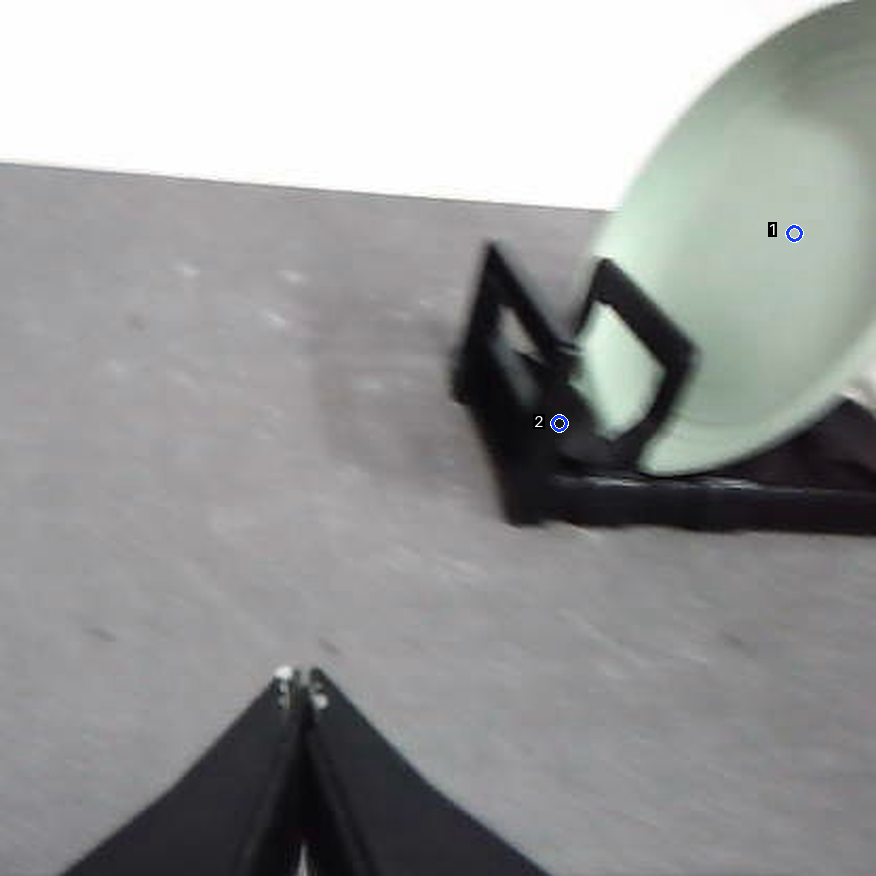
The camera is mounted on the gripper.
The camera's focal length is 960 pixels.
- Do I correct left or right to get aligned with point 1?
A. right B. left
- A. right
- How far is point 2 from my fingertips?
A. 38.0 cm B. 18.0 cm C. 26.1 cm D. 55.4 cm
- C. 26.1 cm
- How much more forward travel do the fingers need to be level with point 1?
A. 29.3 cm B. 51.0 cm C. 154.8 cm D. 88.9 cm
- A. 29.3 cm
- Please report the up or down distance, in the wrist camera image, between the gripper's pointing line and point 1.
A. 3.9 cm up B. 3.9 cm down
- A. 3.9 cm up
